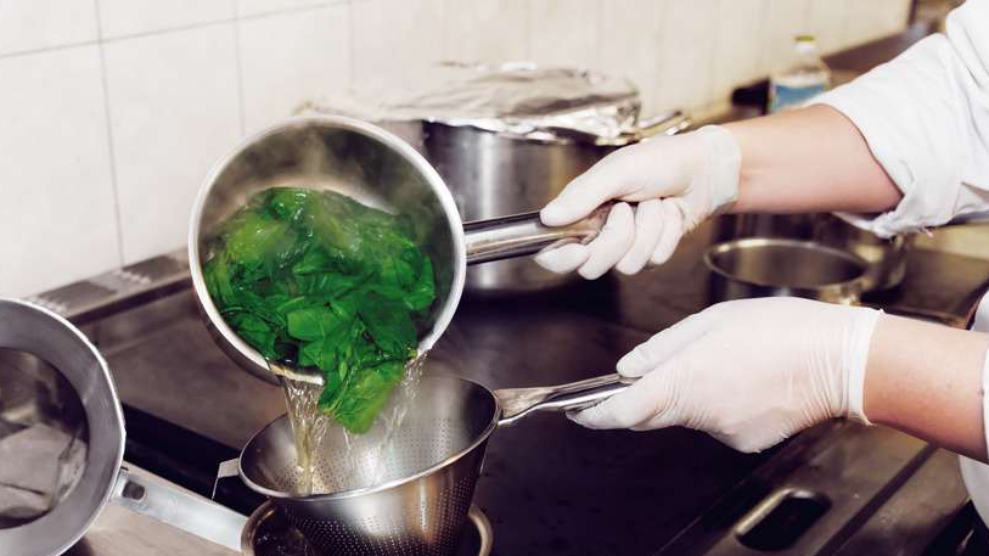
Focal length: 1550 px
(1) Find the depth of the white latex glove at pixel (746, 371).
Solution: 95.4cm.
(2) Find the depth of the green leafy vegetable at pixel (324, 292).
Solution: 97.7cm.
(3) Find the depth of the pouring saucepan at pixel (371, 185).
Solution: 104.2cm.
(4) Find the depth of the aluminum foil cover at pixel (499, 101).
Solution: 128.5cm.
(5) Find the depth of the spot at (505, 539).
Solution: 98.1cm.
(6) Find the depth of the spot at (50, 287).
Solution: 127.9cm.
